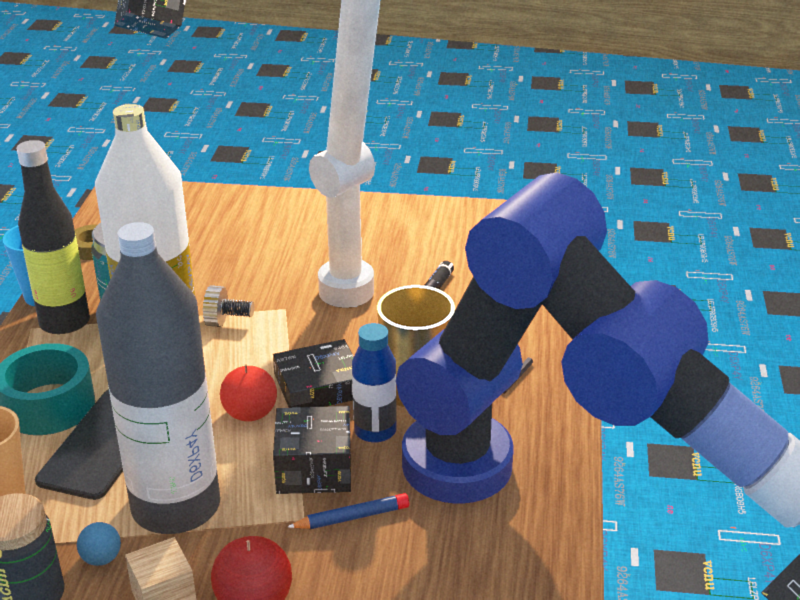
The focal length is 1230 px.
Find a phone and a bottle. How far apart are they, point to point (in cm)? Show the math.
Phone: at (86, 456), depth: about 125.8 cm
Bottle: at (158, 388), depth: about 107.9 cm
Gap across the image: about 13.6 cm
Depth gap = 125.8 - 107.9 = 17.9 cm
Total distance = sqrt(gap across the image^2 + depth gap^2) = sqrt(13.6^2 + 17.9^2) = 22.5 cm
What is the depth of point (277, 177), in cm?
330.5
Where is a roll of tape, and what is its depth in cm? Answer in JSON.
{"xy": [44, 372], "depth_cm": 135.9}
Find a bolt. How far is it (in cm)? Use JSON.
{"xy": [223, 306], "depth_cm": 144.2}
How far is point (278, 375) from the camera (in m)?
1.356
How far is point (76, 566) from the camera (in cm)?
114.6
